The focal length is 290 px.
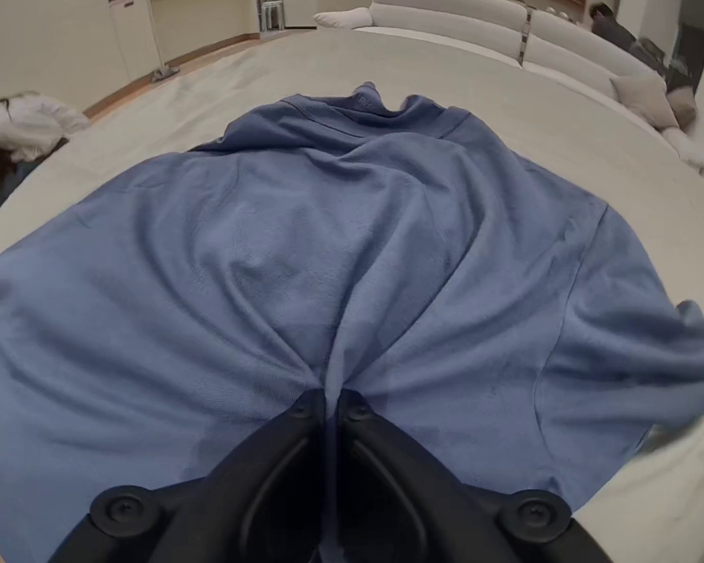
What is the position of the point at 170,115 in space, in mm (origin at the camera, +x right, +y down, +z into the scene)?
(-217, -199, 266)

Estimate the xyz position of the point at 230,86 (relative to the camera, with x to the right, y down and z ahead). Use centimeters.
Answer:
(-16.3, -26.7, 31.5)

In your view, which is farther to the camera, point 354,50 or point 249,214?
point 354,50

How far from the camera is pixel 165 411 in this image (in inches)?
4.77

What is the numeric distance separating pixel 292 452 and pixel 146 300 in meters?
0.12

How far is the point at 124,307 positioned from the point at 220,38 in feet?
13.38

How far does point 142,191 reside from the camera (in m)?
0.18

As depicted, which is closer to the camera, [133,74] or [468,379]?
[468,379]

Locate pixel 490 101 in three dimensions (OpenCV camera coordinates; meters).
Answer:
(0.182, -0.230, 0.301)

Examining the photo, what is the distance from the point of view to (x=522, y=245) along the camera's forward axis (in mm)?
175

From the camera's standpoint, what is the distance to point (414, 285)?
155 millimetres

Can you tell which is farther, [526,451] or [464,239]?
[464,239]

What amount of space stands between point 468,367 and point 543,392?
0.05 meters

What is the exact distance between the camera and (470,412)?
13.1cm

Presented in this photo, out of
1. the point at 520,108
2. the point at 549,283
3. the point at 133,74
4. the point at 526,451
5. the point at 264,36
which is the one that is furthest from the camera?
the point at 264,36

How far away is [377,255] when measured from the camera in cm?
15.9

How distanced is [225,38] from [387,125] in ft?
13.32

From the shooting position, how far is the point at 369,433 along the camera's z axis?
100mm

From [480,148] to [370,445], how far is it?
21.5 cm

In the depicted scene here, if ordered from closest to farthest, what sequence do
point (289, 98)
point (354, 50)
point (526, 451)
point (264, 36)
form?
point (526, 451), point (289, 98), point (354, 50), point (264, 36)

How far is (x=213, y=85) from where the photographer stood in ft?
1.07

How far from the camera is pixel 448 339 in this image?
141 millimetres

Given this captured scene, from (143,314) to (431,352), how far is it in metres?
0.16
